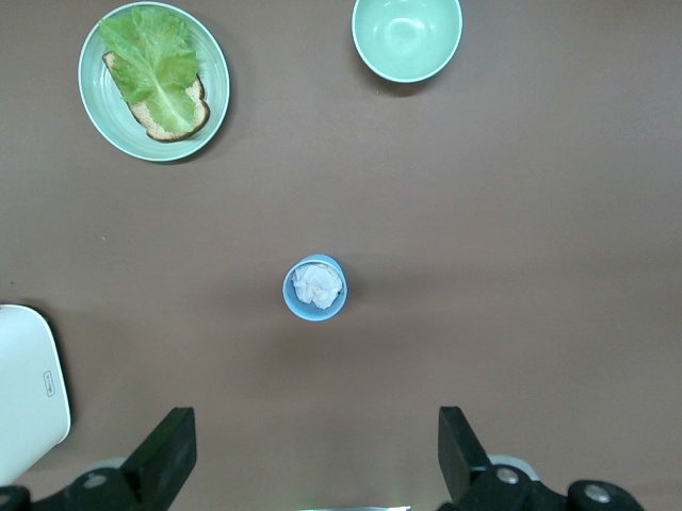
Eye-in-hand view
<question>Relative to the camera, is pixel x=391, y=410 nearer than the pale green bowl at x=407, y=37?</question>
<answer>no</answer>
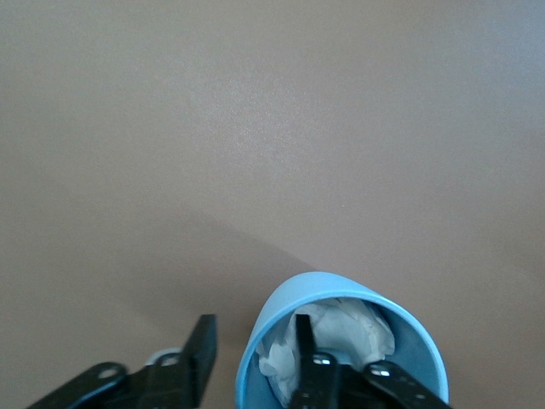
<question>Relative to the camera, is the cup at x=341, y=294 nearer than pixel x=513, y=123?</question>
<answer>yes</answer>
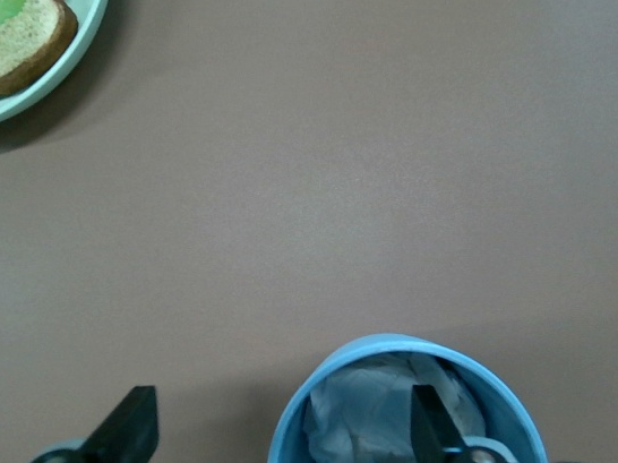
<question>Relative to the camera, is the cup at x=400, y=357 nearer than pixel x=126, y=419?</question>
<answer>no</answer>
